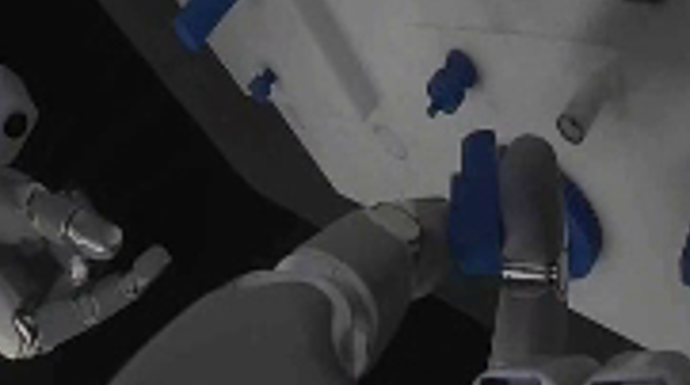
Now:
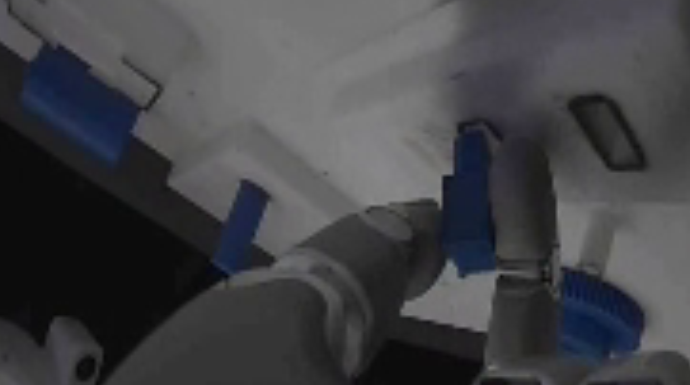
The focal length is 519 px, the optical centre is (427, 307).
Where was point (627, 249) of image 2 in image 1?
[606, 138]
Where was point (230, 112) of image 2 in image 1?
out of view
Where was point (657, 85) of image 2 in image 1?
out of view
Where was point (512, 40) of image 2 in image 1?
out of view
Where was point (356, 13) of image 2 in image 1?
out of view
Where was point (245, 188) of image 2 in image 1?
out of view
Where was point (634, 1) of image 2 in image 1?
out of view
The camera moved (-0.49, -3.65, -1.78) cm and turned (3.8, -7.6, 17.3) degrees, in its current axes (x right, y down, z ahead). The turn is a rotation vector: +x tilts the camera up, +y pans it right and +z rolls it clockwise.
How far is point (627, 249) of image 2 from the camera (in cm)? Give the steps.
Match in image 1: (606, 138)
Lens distortion: too large to triangulate
Estimated depth: about 17.3 cm
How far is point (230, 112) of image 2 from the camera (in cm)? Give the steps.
Match in image 1: out of view, so can't triangulate
Estimated depth: about 21.2 cm
